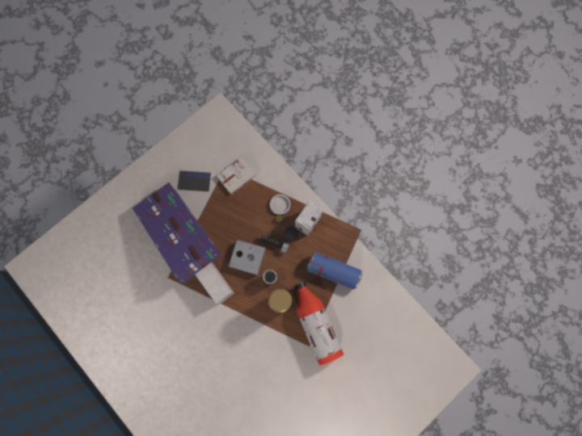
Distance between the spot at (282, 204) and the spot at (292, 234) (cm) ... 9.7
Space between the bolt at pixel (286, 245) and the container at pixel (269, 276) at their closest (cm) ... 5.4
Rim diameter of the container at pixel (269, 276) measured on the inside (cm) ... 3.0
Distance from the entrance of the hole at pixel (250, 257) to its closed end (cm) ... 1.4
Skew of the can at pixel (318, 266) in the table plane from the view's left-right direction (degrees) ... 22
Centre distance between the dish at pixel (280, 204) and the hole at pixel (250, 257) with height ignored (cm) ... 16.1
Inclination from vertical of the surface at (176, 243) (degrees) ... 74
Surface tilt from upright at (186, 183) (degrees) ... 90
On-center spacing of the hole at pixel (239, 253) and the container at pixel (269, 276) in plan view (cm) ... 9.9
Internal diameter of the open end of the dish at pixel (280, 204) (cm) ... 4.8
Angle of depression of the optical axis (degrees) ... 78
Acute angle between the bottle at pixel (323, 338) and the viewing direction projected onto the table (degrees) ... 23
